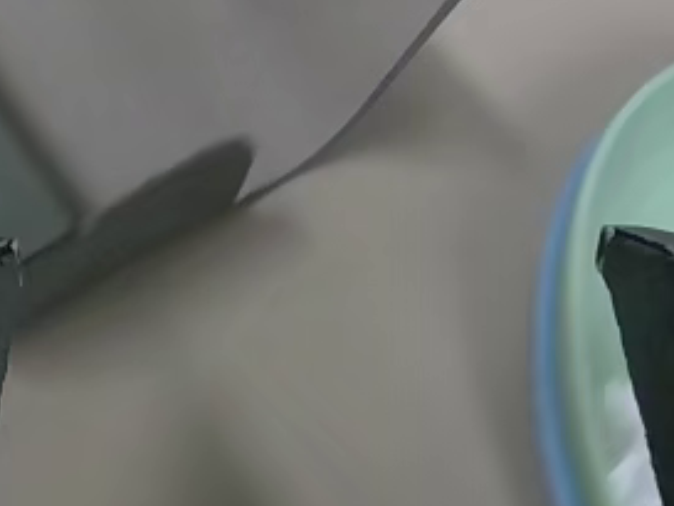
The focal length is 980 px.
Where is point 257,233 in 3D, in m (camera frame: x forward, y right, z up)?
(0.174, -0.014, 0.004)

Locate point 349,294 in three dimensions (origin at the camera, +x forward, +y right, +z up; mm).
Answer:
(175, 2, -7)

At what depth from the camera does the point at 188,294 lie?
163mm

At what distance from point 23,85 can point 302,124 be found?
0.052m

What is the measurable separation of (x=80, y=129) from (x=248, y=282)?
0.039 meters

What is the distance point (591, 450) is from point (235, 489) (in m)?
0.056

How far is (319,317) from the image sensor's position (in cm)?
17.1

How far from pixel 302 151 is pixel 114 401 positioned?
0.059 m

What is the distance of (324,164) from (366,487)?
60 mm

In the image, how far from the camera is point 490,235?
0.195 metres

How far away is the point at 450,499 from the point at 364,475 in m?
0.016

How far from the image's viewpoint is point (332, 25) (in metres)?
0.194

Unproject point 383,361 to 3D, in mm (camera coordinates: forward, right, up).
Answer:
(173, 8, -18)

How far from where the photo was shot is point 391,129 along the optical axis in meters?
0.195

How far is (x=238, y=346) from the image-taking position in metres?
0.161

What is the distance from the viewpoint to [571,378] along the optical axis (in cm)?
16.7

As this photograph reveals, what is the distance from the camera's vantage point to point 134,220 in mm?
146

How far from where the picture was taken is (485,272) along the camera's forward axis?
0.627ft
